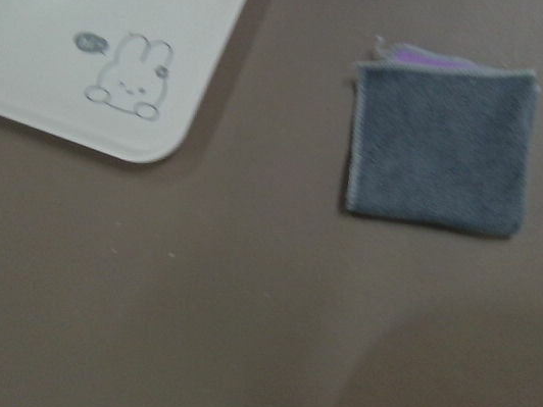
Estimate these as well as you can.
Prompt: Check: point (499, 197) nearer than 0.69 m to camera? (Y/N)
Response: Y

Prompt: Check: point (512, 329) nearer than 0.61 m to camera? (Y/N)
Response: Y

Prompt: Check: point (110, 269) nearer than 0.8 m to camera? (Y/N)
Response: Y

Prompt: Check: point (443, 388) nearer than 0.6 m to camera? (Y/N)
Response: Y

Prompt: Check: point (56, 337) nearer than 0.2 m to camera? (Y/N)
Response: N

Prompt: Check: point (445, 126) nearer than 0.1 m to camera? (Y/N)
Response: N

